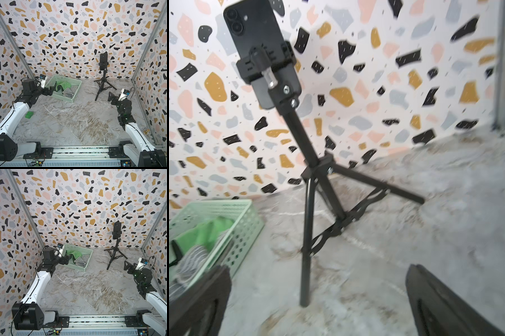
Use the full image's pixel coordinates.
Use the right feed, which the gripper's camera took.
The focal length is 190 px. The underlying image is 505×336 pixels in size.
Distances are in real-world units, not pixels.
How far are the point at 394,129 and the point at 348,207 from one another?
0.226 metres

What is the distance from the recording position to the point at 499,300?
0.809 ft

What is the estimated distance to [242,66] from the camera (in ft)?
0.848

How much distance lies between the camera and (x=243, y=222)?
1.419ft

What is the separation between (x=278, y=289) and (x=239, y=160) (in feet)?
1.196

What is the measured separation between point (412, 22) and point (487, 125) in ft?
0.967

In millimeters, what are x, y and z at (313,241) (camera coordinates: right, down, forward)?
(-43, 120, 327)

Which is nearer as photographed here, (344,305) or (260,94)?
(260,94)

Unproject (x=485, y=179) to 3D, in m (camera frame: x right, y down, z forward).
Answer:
(0.267, 0.019, 0.370)

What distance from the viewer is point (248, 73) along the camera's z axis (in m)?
0.258

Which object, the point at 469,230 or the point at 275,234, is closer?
the point at 469,230

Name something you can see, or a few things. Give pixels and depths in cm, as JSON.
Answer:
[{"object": "black tripod", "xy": [307, 203], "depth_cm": 30.6}]

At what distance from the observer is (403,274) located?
0.984 feet

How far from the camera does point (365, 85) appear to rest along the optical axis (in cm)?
44.6

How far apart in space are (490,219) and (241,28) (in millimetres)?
462

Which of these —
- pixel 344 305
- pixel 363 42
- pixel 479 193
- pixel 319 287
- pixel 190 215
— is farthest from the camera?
pixel 190 215

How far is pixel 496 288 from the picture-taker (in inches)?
10.06

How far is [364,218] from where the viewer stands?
0.401 m
